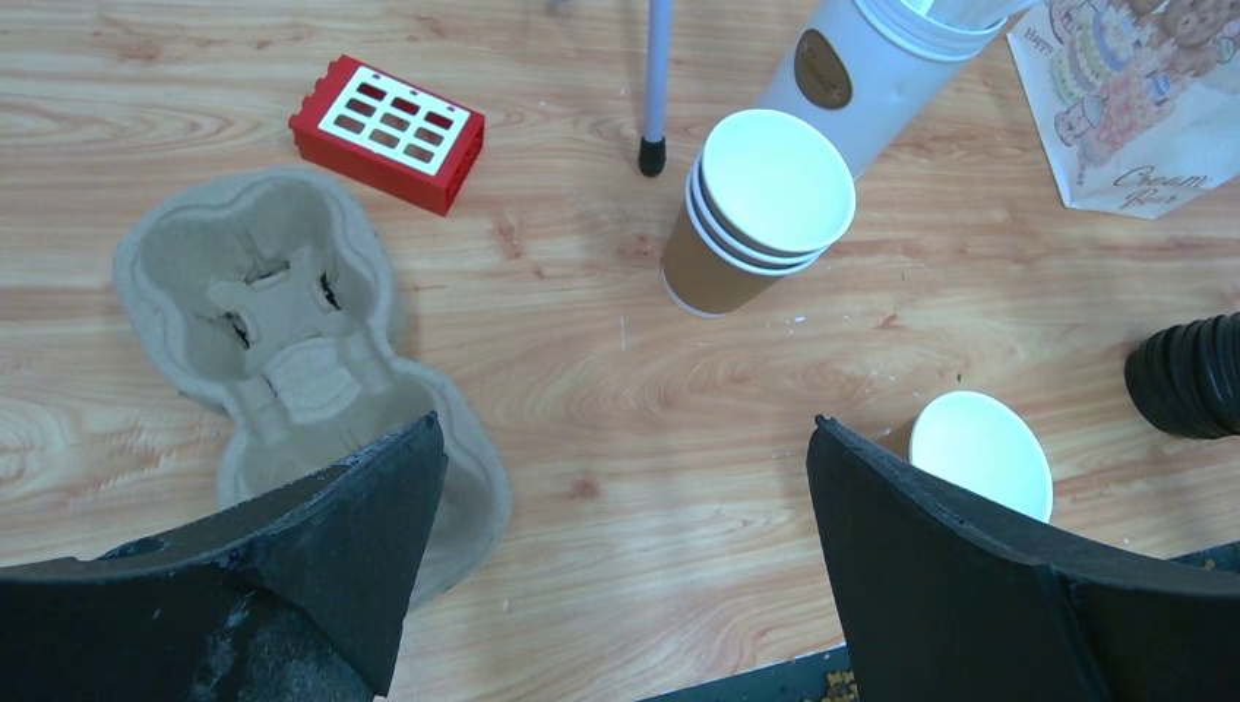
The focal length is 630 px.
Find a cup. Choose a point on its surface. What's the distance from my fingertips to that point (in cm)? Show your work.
Where the fingertips would meet: pixel (625, 431), depth ≈ 14.9 cm
Cup: pixel (768, 208), depth ≈ 32.8 cm
Ahead = object depth − fingertip depth = 32.8 − 14.9 = 17.9 cm
Right of the fingertips ≈ 7.2 cm
Down from the fingertips ≈ -9.5 cm
Distance = √(ahead² + right² + down²) = √(17.9² + 7.2² + (-9.5)²) = 21.5 cm
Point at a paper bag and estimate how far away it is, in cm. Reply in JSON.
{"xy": [1125, 62], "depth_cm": 52.4}
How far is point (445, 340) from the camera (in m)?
0.379
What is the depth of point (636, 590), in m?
0.357
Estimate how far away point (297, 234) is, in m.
0.316
